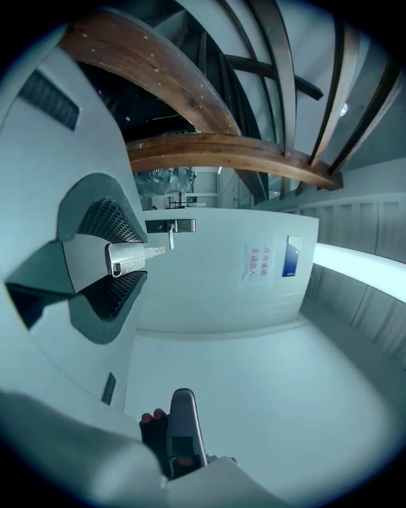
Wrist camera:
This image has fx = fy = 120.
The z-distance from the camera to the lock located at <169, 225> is 0.61 m.
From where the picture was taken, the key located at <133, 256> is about 0.09 m away.
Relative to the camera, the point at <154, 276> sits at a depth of 0.69 m.
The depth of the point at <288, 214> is 0.61 m.
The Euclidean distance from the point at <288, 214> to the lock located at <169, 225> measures 0.70 m.
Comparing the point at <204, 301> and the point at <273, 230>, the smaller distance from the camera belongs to the point at <273, 230>.
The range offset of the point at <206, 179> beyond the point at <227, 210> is 2.03 m.
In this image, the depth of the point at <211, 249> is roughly 0.66 m.
